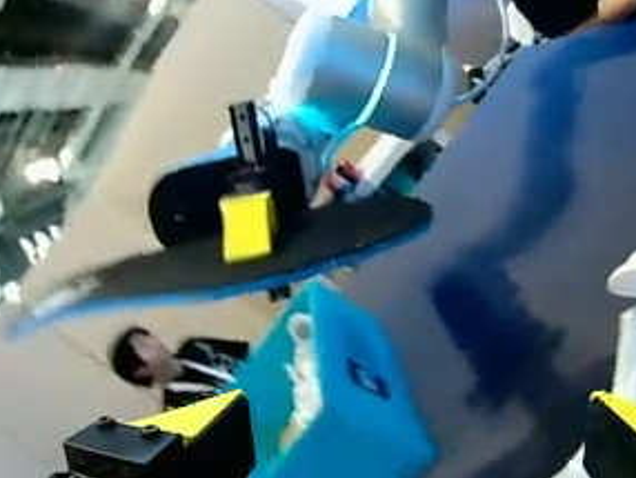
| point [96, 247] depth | 2.56 m. |
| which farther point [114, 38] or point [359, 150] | Point [114, 38]. |
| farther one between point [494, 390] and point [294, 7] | Point [294, 7]. |
